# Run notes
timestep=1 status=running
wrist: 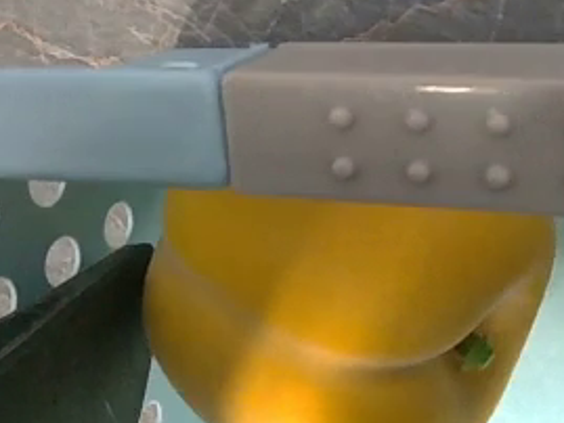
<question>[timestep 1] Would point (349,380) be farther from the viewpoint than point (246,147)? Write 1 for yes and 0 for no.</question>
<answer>1</answer>
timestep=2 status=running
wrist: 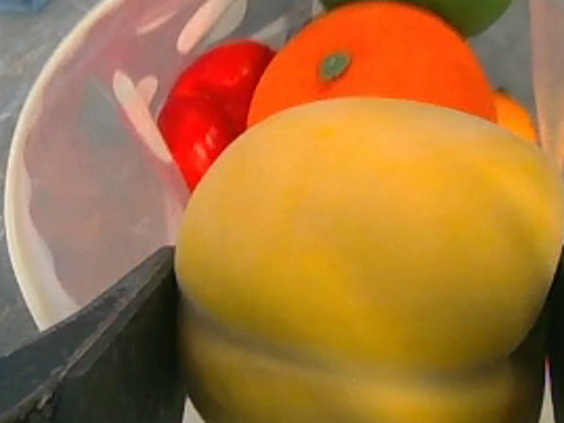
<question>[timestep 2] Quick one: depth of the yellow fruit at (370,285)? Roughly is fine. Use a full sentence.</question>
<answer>The camera is separated from the yellow fruit at (370,285) by 0.11 m.</answer>
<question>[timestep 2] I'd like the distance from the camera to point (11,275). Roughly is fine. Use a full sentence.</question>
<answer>From the lens, point (11,275) is about 0.40 m away.</answer>
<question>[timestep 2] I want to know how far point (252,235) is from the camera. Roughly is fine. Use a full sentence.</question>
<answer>From where the picture was taken, point (252,235) is about 0.12 m away.</answer>
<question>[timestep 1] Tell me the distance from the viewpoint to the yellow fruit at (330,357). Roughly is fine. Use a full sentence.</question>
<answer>The yellow fruit at (330,357) appears at a camera distance of 0.11 m.</answer>
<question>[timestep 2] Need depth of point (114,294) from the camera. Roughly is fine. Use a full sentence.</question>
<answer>The range from the camera to point (114,294) is 0.12 m.</answer>
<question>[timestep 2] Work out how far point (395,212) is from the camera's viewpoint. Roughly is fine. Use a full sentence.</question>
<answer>Along the camera's viewing axis, point (395,212) is 0.11 m out.</answer>
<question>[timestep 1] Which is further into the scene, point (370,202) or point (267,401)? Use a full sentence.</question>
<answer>Given point (370,202) and point (267,401), the farther one from the lens is point (267,401).</answer>
